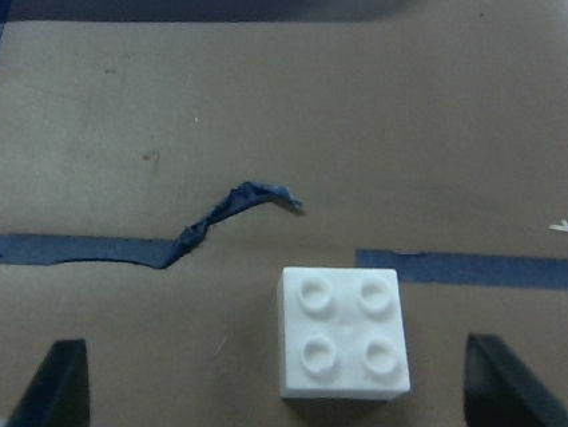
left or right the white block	Right.
